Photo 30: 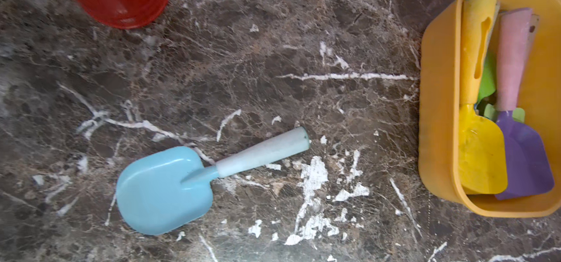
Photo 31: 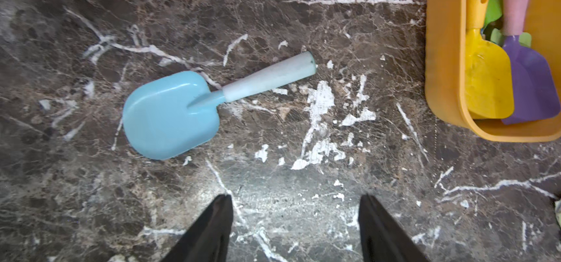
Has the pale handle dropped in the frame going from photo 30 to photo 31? No.
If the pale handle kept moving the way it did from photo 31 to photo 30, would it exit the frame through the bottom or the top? The bottom.
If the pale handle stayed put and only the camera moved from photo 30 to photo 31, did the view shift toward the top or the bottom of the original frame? The bottom.
